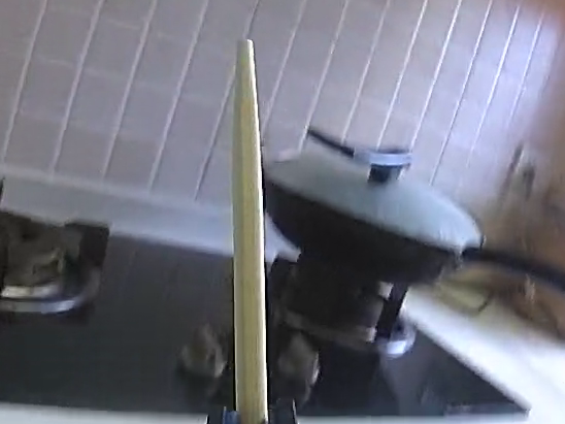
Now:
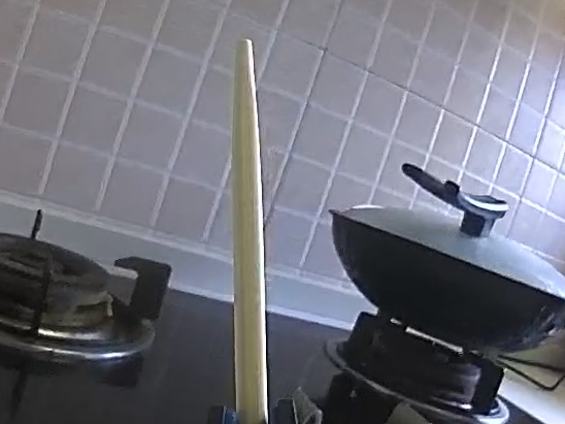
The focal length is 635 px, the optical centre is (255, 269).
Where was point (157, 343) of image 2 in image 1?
[103, 288]
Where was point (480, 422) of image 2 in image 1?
[384, 348]
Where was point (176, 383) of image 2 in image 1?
[116, 324]
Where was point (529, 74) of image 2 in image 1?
[458, 19]
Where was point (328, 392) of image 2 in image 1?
hidden
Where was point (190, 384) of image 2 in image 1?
[127, 324]
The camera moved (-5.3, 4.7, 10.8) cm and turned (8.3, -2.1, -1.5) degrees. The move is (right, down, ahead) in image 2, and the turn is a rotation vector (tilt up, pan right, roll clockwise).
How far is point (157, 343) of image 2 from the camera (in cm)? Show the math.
In image 1: (103, 288)
Lens distortion: small
Corrected for the turn = (103, 288) rotated by (-8.3, 2.1, 1.5) degrees = (124, 377)
Parallax in y = 377 - 343 = 34 px
Pixels from centre = 377 - 269 = 108 px
Depth = (focal length * move down - pixels from centre * move ahead) / parallax = (635 * 4.7 - 108 * 10.8) / 34 = (2984.5 - 1166.4) / 34 = 1818.1 / 34 = 53.5 cm
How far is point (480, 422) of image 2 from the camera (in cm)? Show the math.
In image 1: (384, 348)
Lens distortion: too large to triangulate
Estimated depth: about 59.9 cm
